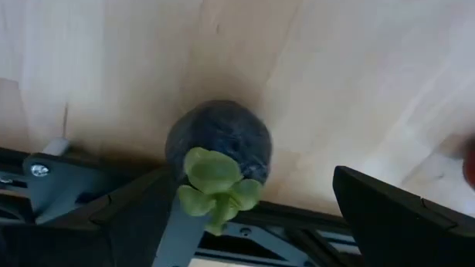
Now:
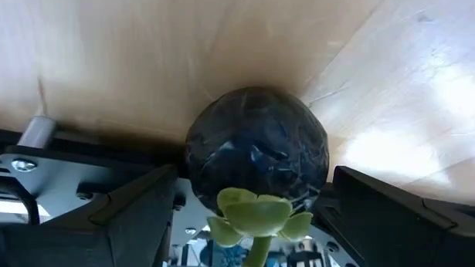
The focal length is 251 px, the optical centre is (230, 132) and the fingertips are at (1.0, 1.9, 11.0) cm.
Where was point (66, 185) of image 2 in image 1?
[68, 197]
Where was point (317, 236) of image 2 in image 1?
[295, 257]
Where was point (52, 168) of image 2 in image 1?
[62, 175]
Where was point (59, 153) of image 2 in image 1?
[70, 160]
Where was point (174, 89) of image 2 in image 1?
[158, 109]
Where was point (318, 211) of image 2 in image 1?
[293, 231]
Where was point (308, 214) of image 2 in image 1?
[255, 182]
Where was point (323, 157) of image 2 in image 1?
[263, 142]
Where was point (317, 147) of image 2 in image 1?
[257, 133]
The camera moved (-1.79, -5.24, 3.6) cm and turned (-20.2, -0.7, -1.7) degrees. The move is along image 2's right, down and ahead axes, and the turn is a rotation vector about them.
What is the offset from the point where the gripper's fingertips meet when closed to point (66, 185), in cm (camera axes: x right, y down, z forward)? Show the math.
Same point in image 1: (68, 197)
Lens distortion: small
Corrected for the turn = (68, 197) rotated by (20.2, 0.7, 1.7) degrees = (76, 102)
Disparity in y = 102 - 185 = -83 px
Pixels from centre = 102 - 132 = -30 px
Depth = (focal length * move down - pixels from centre * move ahead) / disparity = (251 * (-5.24) - (-30) * 3.6) / (-83) = (-1315.24 - (-108)) / (-83) = -1207.24 / (-83) = 14.5 cm
Right of the camera: about -9.6 cm
Down from the camera: about 3.1 cm
From the fingertips = (right, down, depth) - fingertips = (-9.6, 3.1, 14.5) - (1.0, 1.9, 11.0) = (-10.6, 1.2, 3.5) cm
Between the fingers? no
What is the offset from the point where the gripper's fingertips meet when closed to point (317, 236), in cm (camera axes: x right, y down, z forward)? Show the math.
Same point in image 1: (295, 257)
Lens distortion: small
Corrected for the turn = (295, 257) rotated by (20.2, 0.7, 1.7) degrees = (289, 161)
Disparity in y = 161 - 236 = -75 px
Pixels from centre = 161 - 132 = 29 px
Depth = (focal length * move down - pixels from centre * move ahead) / disparity = (251 * (-5.24) - 29 * 3.6) / (-75) = (-1315.24 - 104.4) / (-75) = -1419.64 / (-75) = 18.9 cm
Right of the camera = (x - centre x) * depth / focal length = (317 - 230) * 18.9 / 251 = 6.6 cm
Down from the camera = (y - centre y) * depth / focal length = (236 - 132) * 18.9 / 251 = 7.8 cm
From the fingertips = (right, down, depth) - fingertips = (6.6, 7.8, 18.9) - (1.0, 1.9, 11.0) = (5.6, 5.9, 7.9) cm
Between the fingers? no
